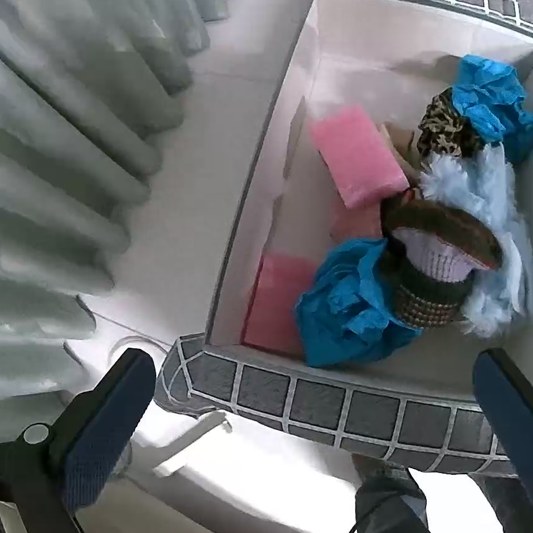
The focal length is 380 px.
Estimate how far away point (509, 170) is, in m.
0.234
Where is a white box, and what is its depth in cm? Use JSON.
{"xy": [378, 52], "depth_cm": 31.6}
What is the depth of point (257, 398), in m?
0.268
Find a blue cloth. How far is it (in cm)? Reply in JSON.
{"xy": [344, 319], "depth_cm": 22.6}
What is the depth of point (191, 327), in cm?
83.5
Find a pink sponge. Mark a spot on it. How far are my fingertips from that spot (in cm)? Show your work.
Where the fingertips would meet: pixel (312, 343), depth ≈ 13.1 cm
Pink sponge: pixel (361, 163), depth ≈ 24.5 cm
Ahead = object depth − fingertip depth = 24.5 − 13.1 = 11.4 cm
Right of the fingertips ≈ 3.2 cm
Down from the fingertips ≈ -8.8 cm
Straight-line distance = √(ahead² + right² + down²) = √(11.4² + 3.2² + (-8.8)²) = 14.8 cm
